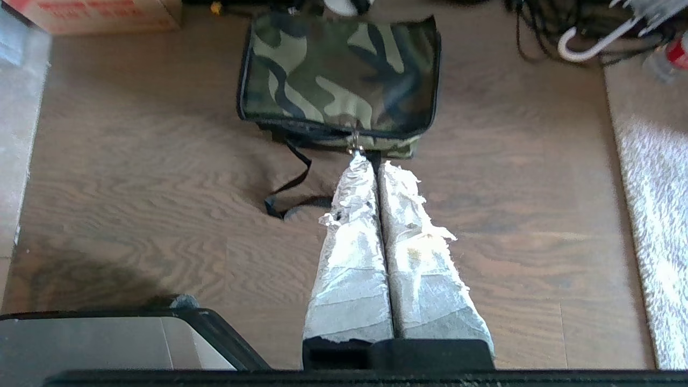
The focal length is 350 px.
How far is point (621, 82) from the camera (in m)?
0.68
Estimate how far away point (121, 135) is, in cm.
72.5
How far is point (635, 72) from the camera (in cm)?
68.0
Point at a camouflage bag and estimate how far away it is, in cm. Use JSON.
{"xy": [339, 75], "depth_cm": 53.3}
